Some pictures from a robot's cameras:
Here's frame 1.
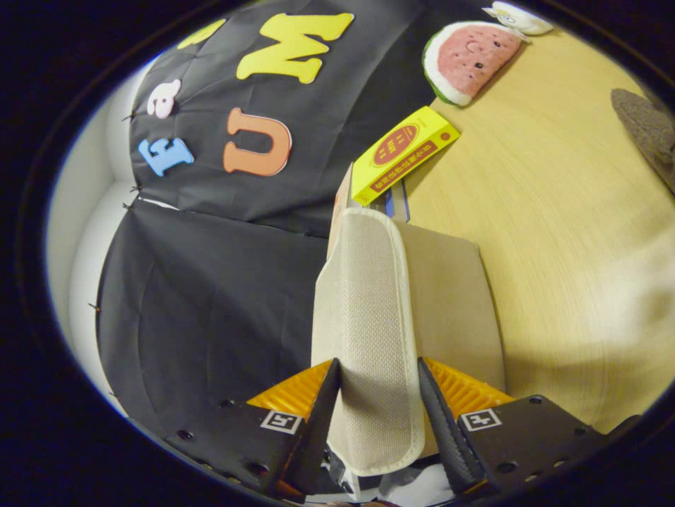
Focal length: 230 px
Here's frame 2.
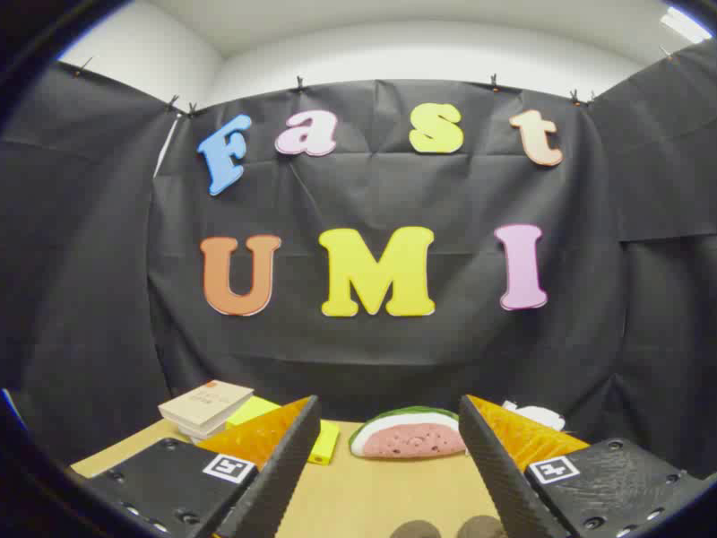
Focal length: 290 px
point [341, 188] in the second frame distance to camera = 36.4 inches.
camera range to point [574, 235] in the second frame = 31.6 inches.
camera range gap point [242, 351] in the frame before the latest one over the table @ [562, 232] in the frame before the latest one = 29.1 inches.
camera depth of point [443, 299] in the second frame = 33.6 inches.
